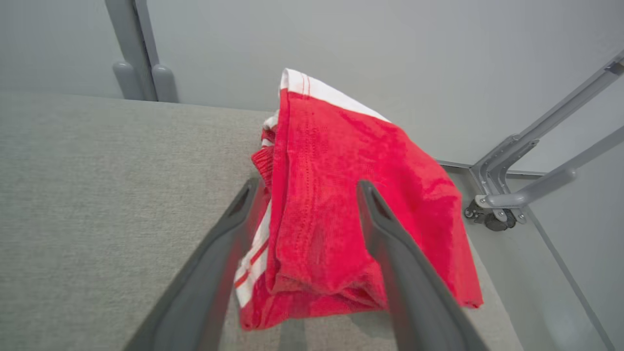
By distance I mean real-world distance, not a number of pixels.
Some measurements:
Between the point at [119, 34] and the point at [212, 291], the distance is 54.5 centimetres.
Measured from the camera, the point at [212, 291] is 6.1 centimetres away.
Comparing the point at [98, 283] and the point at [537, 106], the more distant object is the point at [537, 106].
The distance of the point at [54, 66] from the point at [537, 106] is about 118.3 centimetres.
